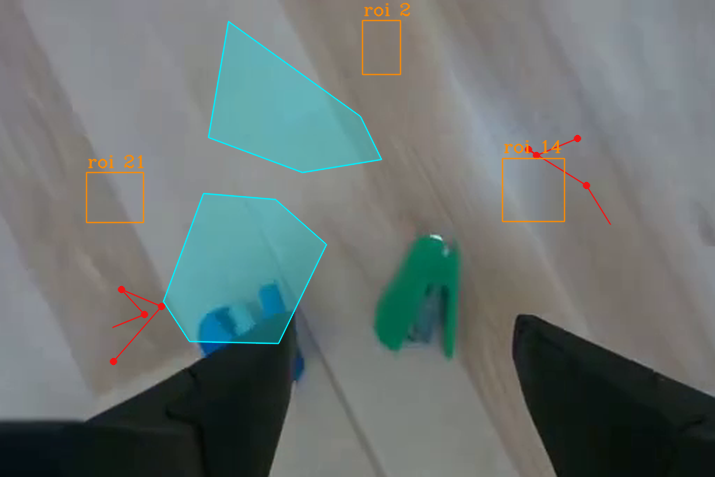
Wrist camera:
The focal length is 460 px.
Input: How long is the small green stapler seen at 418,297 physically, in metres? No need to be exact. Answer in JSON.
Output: {"value_m": 0.04}
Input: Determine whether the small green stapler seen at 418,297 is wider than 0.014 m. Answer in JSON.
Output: {"value": true}
